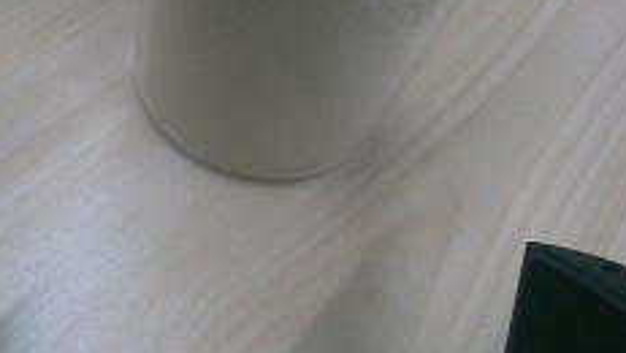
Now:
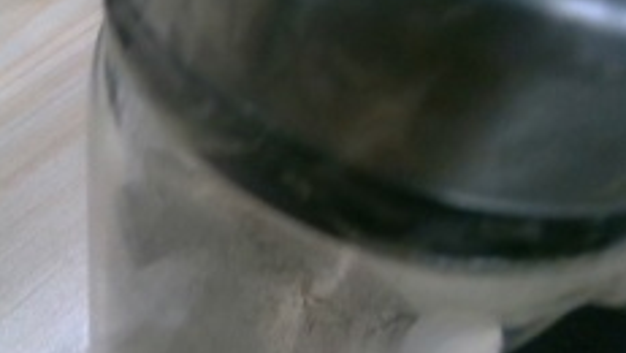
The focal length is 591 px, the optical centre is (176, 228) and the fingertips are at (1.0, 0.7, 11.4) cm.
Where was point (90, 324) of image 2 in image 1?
[137, 53]
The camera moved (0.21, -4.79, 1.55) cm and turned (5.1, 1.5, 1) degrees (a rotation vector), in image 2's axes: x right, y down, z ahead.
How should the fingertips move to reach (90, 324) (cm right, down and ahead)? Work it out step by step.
Same point in image 1: (137, 53)
Lens distortion: small
With the camera's turn undone = (137, 53) rotated by (-5.1, -1.5, -1) degrees = (120, 109)
Shift in y = 109 - 324 = -215 px
Pixels from centre = 109 - 228 = -119 px
Depth = (focal length * move down - pixels from centre * move ahead) / shift = (591 * (-4.79) - (-119) * 1.55) / (-215) = (-2830.89 - (-184.45)) / (-215) = -2646.44 / (-215) = 12.3 cm
Right of the camera = (x - centre x) * depth / focal length = (90 - 176) * 12.3 / 591 = -1.8 cm
Down from the camera = (y - centre y) * depth / focal length = (324 - 228) * 12.3 / 591 = 2.0 cm
Offset = (right, down, depth) - fingertips = (-1.8, 2.0, 12.3) - (1.0, 0.7, 11.4) = (-2.8, 1.3, 0.9) cm
If I closed now, would that point be between the fingertips? maybe
